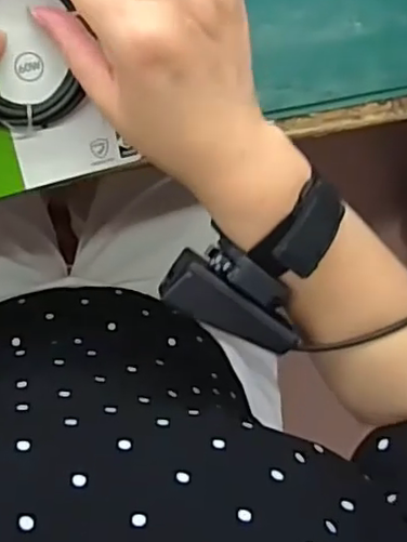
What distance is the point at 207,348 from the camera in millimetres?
509

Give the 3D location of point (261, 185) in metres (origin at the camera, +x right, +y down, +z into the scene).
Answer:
(0.028, -0.042, 0.330)

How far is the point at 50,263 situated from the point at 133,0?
382 mm

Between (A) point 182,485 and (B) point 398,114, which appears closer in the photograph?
(A) point 182,485

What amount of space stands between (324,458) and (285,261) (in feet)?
0.36

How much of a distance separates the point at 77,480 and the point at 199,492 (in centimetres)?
5.2

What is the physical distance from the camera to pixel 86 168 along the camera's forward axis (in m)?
0.37

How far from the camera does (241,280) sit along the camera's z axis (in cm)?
33.1

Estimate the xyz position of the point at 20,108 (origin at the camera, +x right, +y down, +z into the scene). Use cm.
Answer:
(-9.3, -8.2, 33.3)

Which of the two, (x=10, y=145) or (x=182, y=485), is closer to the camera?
(x=182, y=485)

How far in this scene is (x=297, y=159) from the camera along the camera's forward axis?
13.37 inches

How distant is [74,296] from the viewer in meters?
0.50

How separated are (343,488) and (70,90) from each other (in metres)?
0.24

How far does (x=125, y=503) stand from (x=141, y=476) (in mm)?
16

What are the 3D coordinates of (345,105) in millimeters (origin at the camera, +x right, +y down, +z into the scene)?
(83, -97, 395)

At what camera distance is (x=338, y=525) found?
30.5 centimetres

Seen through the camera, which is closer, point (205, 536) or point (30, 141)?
point (205, 536)

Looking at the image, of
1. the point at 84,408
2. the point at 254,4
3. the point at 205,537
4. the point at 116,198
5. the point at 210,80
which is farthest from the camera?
the point at 116,198

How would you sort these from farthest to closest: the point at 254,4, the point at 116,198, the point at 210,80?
the point at 116,198 > the point at 254,4 > the point at 210,80

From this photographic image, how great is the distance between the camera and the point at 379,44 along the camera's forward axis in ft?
1.29

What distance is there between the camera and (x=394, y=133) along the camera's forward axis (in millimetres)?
1184

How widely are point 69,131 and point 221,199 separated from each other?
0.10 metres

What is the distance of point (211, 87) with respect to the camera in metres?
0.30
